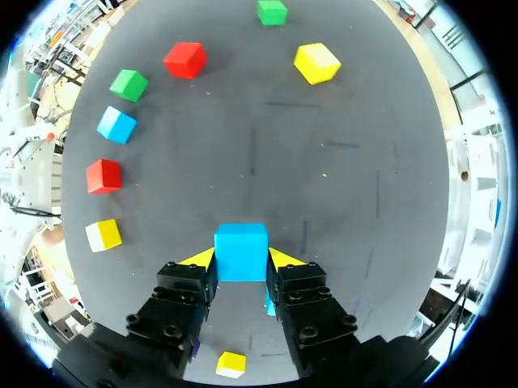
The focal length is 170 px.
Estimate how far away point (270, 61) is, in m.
0.14
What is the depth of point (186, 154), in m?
0.15
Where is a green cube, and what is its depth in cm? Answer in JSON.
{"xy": [130, 84], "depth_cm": 12.6}
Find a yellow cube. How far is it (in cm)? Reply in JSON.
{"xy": [317, 64], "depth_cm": 11.4}
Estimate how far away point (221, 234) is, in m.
0.09
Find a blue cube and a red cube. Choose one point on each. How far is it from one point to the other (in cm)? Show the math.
Blue cube: pixel (239, 242), depth ≈ 9.0 cm
Red cube: pixel (186, 60), depth ≈ 11.9 cm
Offset across the image ≈ 15.9 cm
Depth offset = 11.9 - 9.0 = 2.9 cm
Total distance = sqrt(offset across the image^2 + depth offset^2) = sqrt(15.9^2 + 2.9^2) = 16.2 cm
